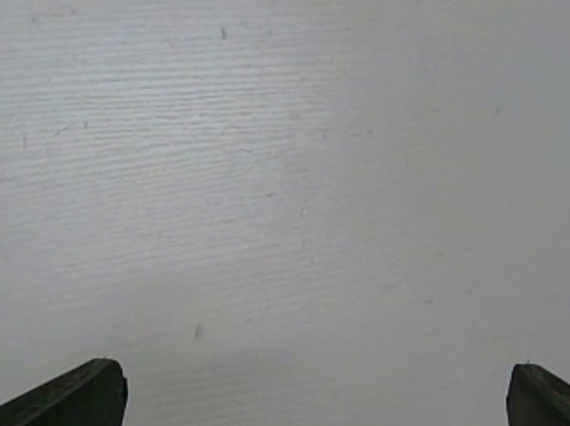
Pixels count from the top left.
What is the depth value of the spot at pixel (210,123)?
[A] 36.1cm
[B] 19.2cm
A
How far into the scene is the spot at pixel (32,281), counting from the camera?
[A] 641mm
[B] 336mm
B
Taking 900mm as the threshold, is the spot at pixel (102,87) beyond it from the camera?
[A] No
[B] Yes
A
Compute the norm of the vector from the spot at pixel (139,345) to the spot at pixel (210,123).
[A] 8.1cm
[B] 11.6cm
B
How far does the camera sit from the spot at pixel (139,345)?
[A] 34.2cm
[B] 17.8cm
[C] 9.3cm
A
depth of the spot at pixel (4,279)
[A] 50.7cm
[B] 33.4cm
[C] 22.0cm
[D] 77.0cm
B
